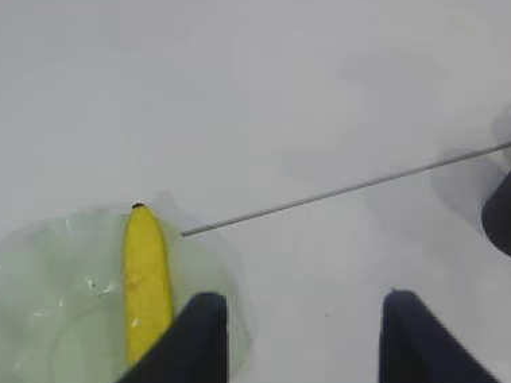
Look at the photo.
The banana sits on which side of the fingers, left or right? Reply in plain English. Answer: Left, as far as I can tell.
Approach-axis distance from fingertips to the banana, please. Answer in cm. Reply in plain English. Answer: About 37.1 cm, forward only.
